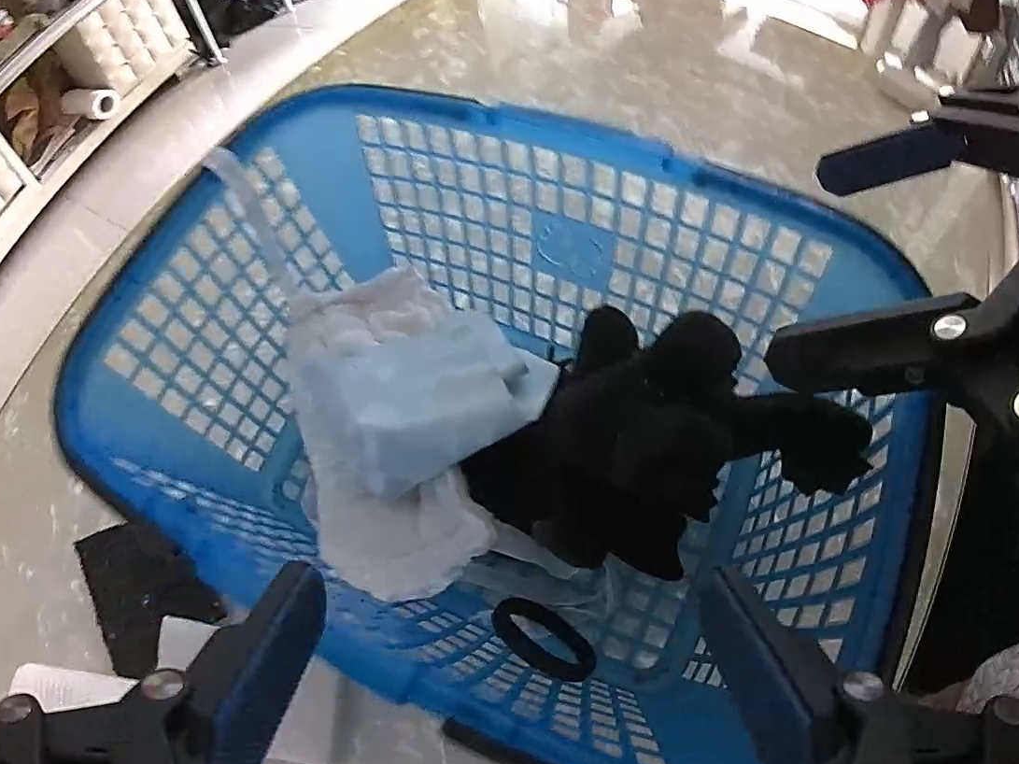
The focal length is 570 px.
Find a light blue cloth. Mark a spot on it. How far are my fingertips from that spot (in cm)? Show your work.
Where the fingertips would meet: at (506, 562), depth ≈ 13.1 cm
Light blue cloth: at (403, 408), depth ≈ 19.9 cm
Forward = object depth − fingertip depth = 19.9 − 13.1 = 6.8 cm
Right of the fingertips ≈ -3.6 cm
Down from the fingertips ≈ -3.7 cm
Distance = √(forward² + right² + down²) = √(6.8² + (-3.6)² + (-3.7)²) = 8.5 cm
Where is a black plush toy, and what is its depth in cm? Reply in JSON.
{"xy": [637, 433], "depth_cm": 16.5}
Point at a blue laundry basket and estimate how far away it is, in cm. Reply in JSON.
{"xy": [533, 219], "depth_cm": 21.6}
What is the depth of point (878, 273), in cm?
15.2
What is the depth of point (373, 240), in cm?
25.8
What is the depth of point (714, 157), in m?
0.357
